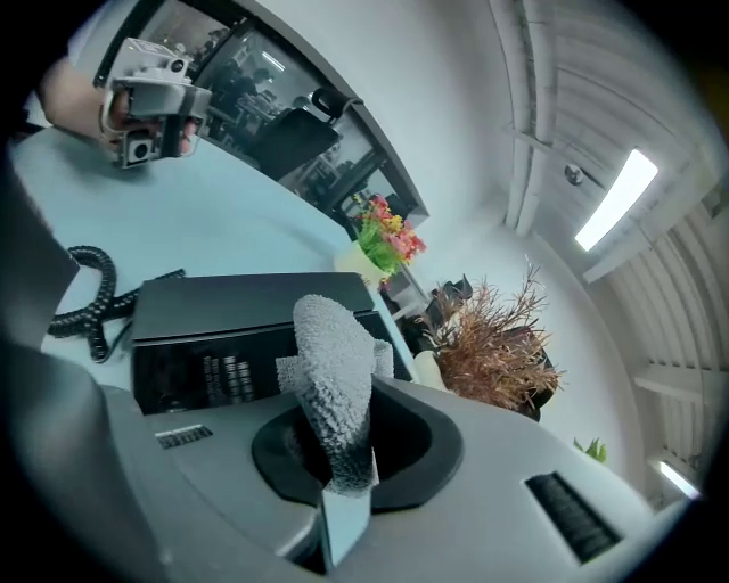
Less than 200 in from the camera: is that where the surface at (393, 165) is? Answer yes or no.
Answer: Yes.
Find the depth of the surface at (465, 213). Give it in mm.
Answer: Approximately 2661 mm.
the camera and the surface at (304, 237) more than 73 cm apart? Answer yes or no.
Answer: No.
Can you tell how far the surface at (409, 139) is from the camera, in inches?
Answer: Approximately 55.2 in.
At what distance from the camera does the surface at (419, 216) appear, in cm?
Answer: Approximately 255.6 cm.
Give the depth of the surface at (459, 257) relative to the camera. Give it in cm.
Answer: Approximately 274.9 cm.
